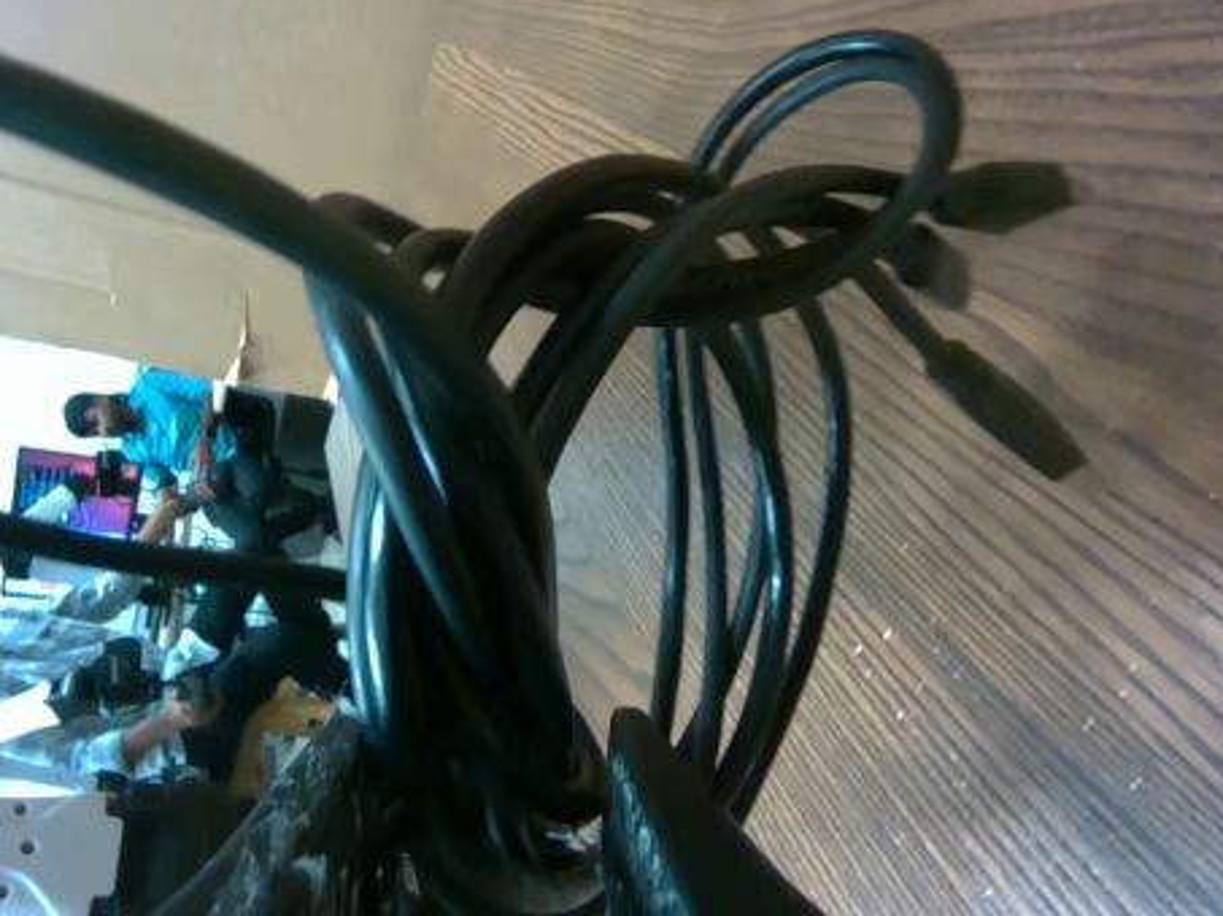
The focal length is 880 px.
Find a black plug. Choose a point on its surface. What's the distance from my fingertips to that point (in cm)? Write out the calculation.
Where the fingertips would meet: pixel (508, 746), depth ≈ 9.5 cm
Black plug: pixel (1000, 195), depth ≈ 21.4 cm
Forward = object depth − fingertip depth = 21.4 − 9.5 = 11.9 cm
Right of the fingertips ≈ 12.1 cm
Down from the fingertips ≈ -9.1 cm
Distance = √(forward² + right² + down²) = √(11.9² + 12.1² + (-9.1)²) = 19.3 cm
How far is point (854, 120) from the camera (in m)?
0.266
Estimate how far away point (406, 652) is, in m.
0.083
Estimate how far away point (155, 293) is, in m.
0.825
